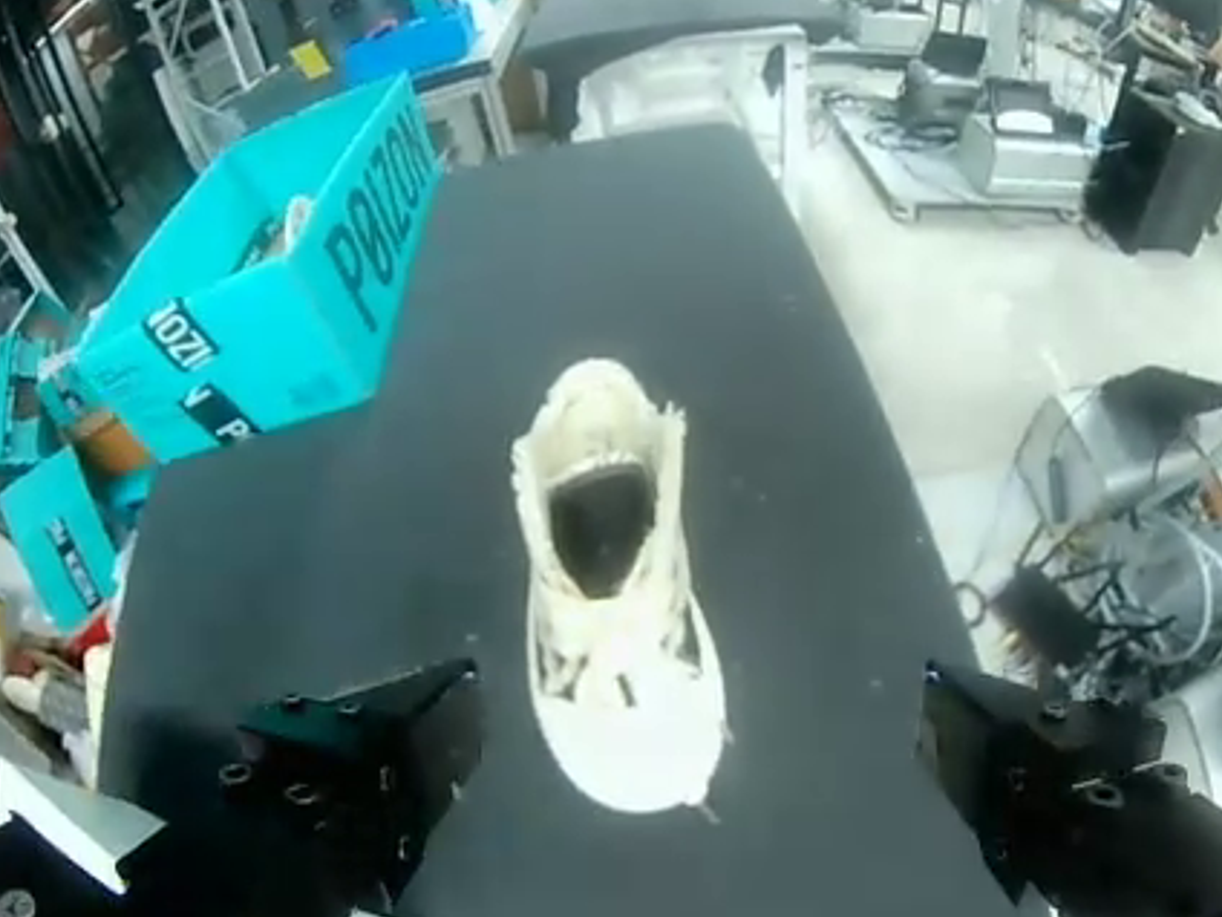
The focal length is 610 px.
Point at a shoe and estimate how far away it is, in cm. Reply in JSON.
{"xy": [618, 641], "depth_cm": 25.7}
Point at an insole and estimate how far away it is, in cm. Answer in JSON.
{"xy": [606, 506], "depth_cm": 30.8}
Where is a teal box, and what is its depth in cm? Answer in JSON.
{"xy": [240, 327], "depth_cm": 35.5}
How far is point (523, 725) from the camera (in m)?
0.31
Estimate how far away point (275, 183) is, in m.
0.60
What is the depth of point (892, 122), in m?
1.98
